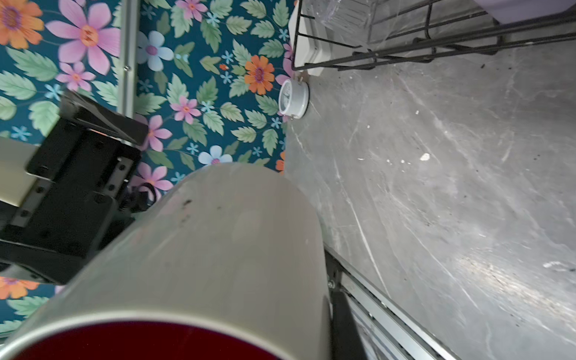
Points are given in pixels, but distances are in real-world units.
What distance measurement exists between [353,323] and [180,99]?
732mm

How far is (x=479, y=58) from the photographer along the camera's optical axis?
0.227 m

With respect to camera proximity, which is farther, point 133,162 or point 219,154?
point 219,154

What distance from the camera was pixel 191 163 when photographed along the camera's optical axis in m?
0.741

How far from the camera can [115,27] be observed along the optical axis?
62.0cm

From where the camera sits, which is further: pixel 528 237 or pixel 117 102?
pixel 117 102

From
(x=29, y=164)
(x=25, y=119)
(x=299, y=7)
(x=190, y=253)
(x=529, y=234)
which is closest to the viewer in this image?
(x=190, y=253)

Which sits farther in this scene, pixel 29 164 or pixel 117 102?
pixel 117 102

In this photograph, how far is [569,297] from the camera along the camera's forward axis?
17.2 cm

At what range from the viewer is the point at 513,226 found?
20.5 cm

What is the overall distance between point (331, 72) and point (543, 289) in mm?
444

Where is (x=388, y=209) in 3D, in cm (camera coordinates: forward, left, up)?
(35.2, -14.8, -4.0)

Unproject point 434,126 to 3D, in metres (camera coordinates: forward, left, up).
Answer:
(0.278, -0.178, 0.060)

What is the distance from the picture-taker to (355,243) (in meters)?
0.422

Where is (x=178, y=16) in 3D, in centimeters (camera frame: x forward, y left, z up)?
(65.6, 27.5, 39.4)

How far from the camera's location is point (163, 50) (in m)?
0.663

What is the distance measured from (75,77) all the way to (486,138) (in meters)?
0.798

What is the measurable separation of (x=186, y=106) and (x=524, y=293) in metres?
0.749

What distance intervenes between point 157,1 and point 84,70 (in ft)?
0.740

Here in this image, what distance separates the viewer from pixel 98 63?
0.626 meters

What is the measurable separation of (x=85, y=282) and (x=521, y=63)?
1.028 ft

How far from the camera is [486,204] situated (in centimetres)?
22.8

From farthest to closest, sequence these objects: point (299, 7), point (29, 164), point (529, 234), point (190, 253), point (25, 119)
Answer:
point (25, 119), point (299, 7), point (29, 164), point (529, 234), point (190, 253)
